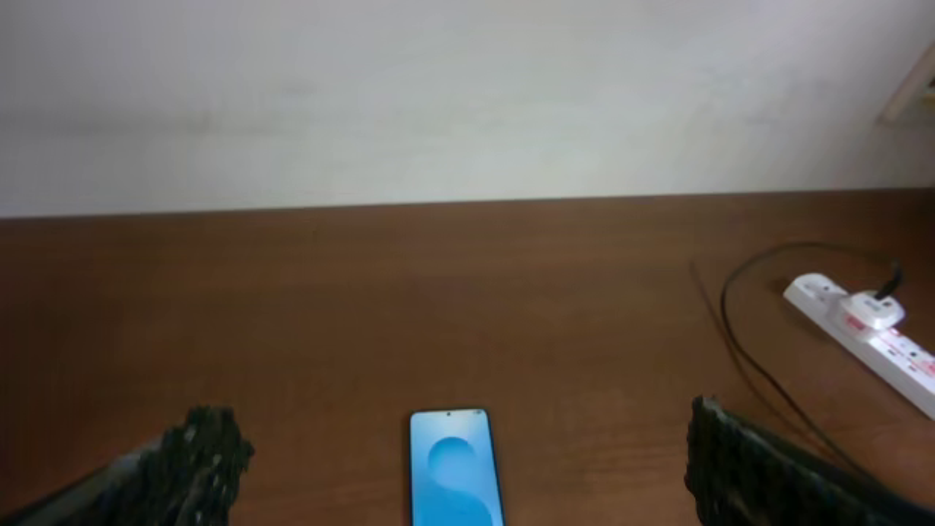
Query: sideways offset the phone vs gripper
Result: For the phone: 12 millimeters to the left.
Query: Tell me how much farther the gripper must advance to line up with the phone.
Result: 220 millimeters or so.
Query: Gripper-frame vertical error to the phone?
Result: Around 264 millimeters down, I think.
